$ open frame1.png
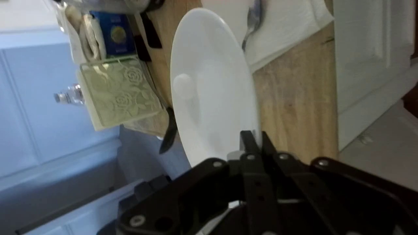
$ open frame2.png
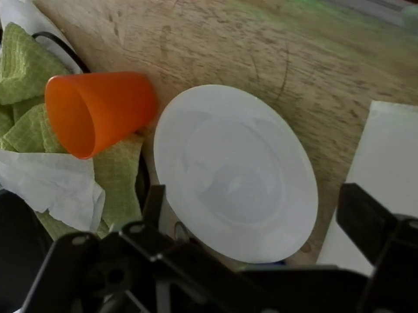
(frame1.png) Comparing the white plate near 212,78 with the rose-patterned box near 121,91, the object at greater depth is the rose-patterned box.
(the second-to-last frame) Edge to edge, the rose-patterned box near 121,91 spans 166 mm.
